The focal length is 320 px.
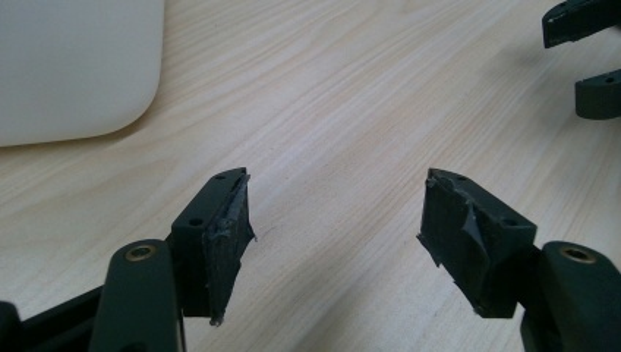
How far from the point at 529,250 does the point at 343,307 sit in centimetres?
7.7

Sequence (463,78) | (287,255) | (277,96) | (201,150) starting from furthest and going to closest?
1. (463,78)
2. (277,96)
3. (201,150)
4. (287,255)

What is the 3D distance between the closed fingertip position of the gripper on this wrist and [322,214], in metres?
0.035

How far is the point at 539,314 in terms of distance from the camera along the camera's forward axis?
0.063 meters

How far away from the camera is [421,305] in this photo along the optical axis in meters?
0.130

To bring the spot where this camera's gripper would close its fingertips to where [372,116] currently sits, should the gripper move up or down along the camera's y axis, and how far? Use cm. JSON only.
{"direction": "up", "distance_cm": 4.2}

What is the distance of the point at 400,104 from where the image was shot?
190 mm

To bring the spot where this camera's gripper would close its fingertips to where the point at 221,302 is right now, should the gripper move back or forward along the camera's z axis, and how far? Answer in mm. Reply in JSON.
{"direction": "back", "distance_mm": 37}

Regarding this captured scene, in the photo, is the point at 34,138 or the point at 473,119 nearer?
the point at 34,138

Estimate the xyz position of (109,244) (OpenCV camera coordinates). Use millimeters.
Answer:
(-83, 28, 131)

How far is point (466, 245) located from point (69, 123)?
0.603 feet

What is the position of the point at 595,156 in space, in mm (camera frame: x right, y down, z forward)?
(165, -12, 183)

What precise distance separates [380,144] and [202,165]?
9.3 cm

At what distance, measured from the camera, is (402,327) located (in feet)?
0.409

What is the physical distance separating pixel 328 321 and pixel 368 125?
4.12 inches

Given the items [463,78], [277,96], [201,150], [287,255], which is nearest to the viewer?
[287,255]

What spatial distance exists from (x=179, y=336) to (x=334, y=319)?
86 millimetres

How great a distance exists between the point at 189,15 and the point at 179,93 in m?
0.075

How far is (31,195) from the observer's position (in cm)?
13.8

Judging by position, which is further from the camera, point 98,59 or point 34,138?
point 98,59

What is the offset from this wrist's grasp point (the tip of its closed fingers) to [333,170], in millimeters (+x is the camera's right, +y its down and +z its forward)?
(2, -10, 47)

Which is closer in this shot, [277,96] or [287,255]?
[287,255]

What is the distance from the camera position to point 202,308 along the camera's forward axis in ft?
0.234

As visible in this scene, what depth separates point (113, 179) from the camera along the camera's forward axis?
0.145m

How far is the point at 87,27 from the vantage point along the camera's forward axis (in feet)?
0.652

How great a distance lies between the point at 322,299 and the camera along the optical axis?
0.127 m

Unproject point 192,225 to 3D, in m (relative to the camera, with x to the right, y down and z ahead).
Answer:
(-0.026, 0.011, 0.070)
